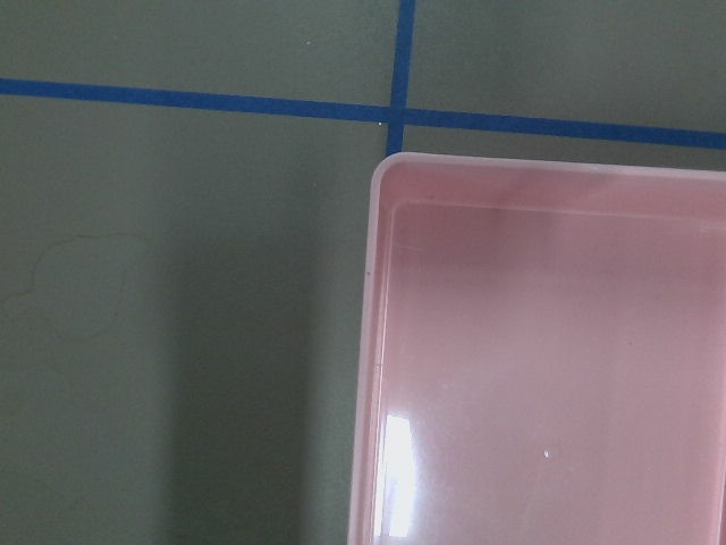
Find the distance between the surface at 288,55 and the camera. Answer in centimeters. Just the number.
33.3

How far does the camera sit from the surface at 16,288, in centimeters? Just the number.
34.6

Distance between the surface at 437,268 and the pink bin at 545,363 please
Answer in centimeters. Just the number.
9.0

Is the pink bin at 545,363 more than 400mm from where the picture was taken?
no

